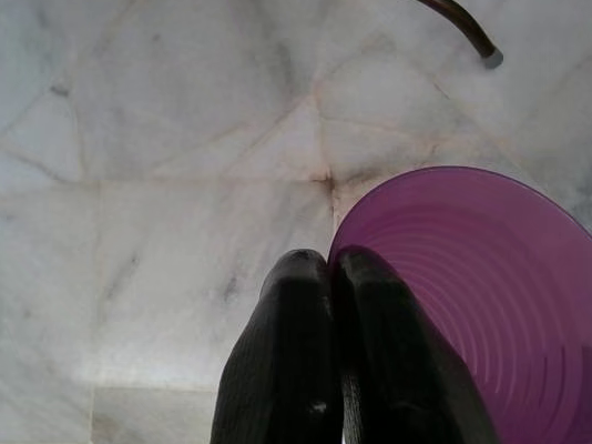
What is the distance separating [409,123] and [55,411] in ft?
2.341

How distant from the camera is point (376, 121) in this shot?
0.699 meters

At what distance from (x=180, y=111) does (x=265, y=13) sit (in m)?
0.210

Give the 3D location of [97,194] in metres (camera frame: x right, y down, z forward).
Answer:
(-0.324, -0.044, 0.736)

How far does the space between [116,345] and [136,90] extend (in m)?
0.416

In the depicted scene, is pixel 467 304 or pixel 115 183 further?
pixel 115 183

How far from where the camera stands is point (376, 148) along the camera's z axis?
0.694m

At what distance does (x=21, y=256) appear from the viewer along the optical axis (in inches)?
29.13

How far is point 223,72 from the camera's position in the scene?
0.735 m

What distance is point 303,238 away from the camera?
692mm

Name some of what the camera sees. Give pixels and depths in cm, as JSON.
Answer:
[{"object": "purple plastic cup", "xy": [491, 322], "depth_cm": 13.0}]

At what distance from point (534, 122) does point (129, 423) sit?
0.771 meters

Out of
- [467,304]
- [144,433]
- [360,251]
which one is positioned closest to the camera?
[360,251]

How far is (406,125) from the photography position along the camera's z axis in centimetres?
69.4

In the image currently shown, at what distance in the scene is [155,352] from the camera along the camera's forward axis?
2.295 feet

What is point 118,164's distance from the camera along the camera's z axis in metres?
0.737

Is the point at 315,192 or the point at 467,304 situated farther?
the point at 315,192

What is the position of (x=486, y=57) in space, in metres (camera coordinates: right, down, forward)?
(0.276, -0.239, 0.662)
